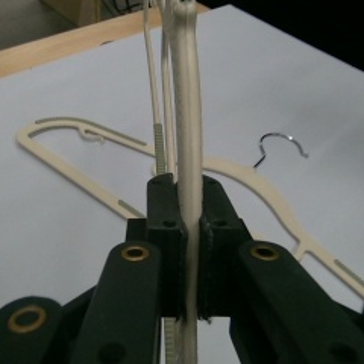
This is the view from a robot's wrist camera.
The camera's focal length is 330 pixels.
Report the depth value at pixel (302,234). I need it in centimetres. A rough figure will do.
30 cm
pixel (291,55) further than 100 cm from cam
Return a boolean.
false
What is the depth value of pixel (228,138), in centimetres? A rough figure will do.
37 cm
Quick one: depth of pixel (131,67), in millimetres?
433 mm
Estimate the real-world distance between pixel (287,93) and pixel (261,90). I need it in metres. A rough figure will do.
0.03 m
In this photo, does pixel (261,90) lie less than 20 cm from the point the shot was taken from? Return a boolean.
false
